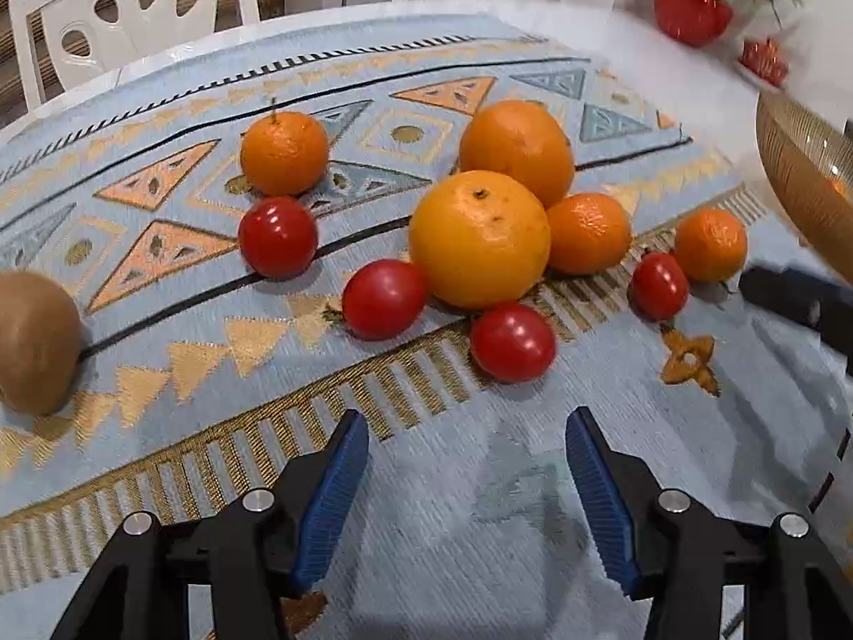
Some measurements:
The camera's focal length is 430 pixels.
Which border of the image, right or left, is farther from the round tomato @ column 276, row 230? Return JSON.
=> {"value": "right"}
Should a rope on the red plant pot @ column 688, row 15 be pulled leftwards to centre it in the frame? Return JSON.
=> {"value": "yes"}
